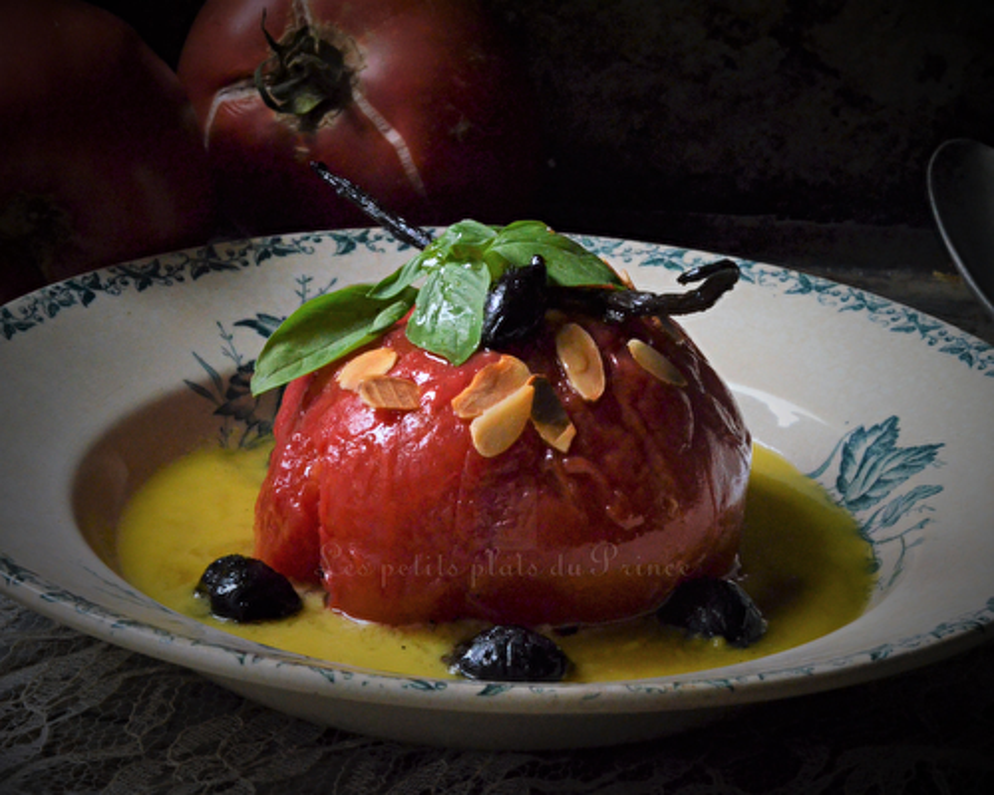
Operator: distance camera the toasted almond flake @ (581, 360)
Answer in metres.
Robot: 0.334 metres.
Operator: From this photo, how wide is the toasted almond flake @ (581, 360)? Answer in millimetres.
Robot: 8 millimetres.
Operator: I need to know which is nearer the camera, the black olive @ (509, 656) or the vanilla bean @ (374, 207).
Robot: The black olive.
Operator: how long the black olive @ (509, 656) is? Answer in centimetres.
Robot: 2.2 centimetres.
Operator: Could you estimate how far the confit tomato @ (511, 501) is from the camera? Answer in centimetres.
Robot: 32.4 centimetres.
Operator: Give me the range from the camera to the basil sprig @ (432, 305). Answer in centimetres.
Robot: 33.5 centimetres.
